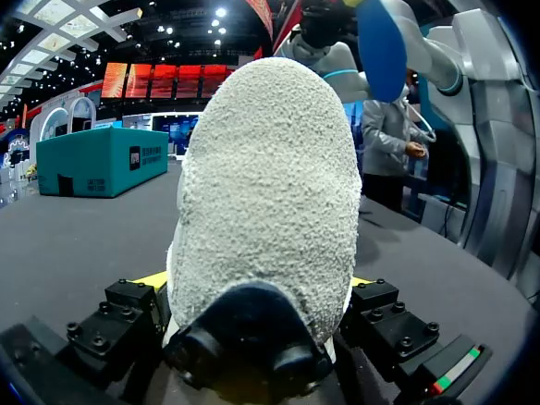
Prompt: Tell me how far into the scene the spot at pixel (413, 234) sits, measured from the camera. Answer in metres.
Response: 0.26

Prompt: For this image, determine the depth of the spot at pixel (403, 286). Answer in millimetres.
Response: 140

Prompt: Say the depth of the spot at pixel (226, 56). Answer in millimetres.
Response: 4743

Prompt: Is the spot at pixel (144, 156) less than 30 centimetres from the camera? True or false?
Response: False

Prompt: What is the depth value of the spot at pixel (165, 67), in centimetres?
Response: 441

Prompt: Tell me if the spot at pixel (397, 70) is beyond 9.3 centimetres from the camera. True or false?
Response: True

